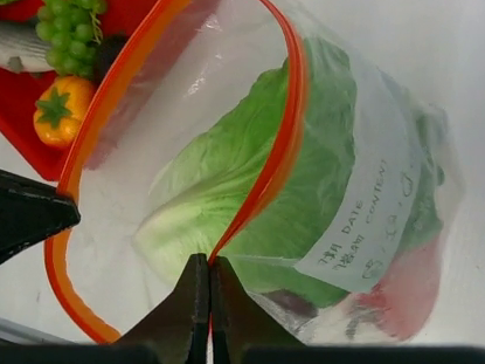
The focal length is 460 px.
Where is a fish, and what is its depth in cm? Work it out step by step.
Position in the image: (8, 45)
Edges: (4, 20), (4, 68)
Span in the image = 68 - 20 = 48 px
Physical span ≈ 5.6 cm
Depth = focal length × physical span / span in the image = 460 × 5.6 / 48 = 53.7 cm
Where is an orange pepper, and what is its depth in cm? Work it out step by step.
Position in the image: (63, 103)
Edges: (46, 144), (74, 76)
Span in the image = √((74 - 46)² + (144 - 76)²) = 74 px
Physical span ≈ 7.6 cm
Depth = focal length × physical span / span in the image = 460 × 7.6 / 74 = 47.2 cm
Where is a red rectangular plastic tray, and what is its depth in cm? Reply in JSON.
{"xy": [6, 96], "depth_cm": 51.8}
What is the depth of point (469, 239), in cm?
38.9
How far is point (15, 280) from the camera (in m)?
0.577
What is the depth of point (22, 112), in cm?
50.9
